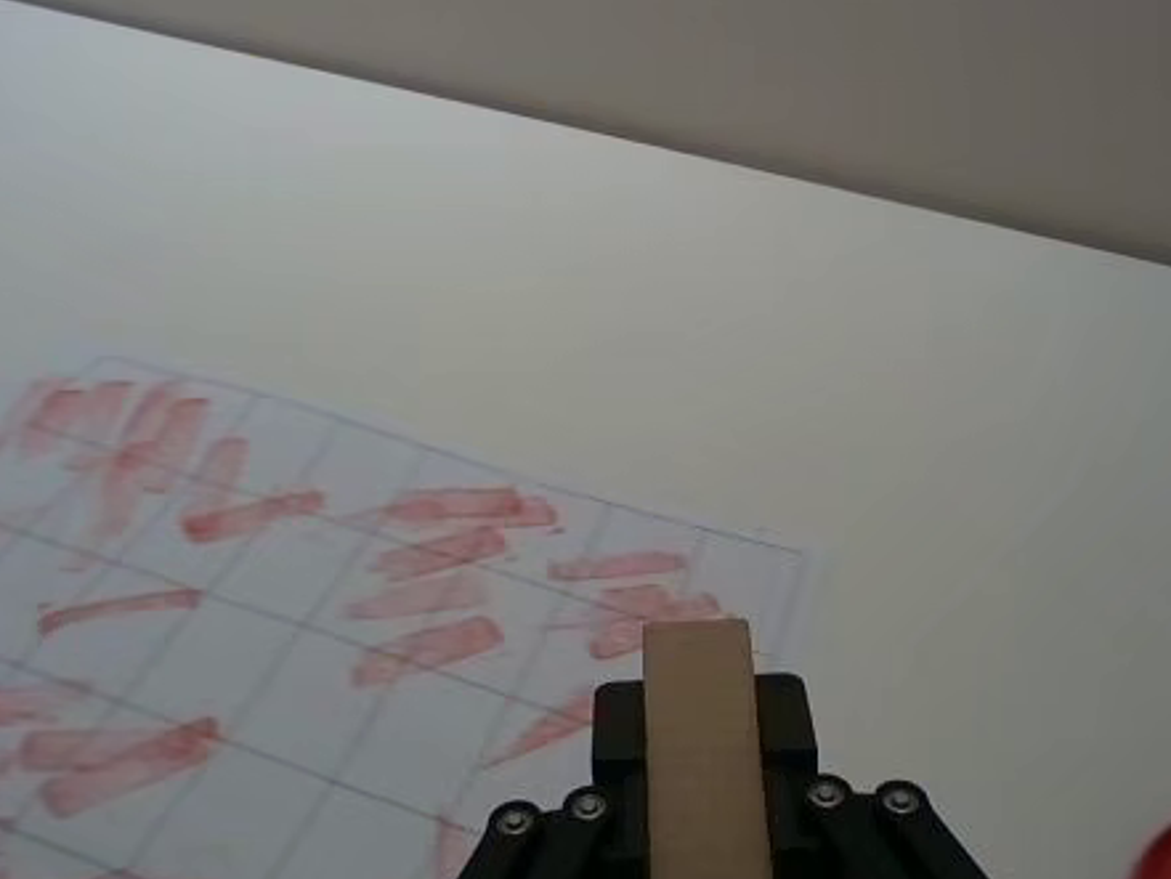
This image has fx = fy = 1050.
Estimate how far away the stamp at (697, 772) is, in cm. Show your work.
Physical span ~ 1.7 cm
Edge pixels: (646, 775), (760, 770)
Apparent span = sqrt((760 - 646)**2 + (775 - 770)**2) = 114 px
Distance from the camera = focal length * physical span / apparent span = 1050 * 1.7 / 114 = 15.7 cm
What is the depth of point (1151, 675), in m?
0.306
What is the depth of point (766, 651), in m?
0.308
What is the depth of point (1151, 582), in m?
0.328
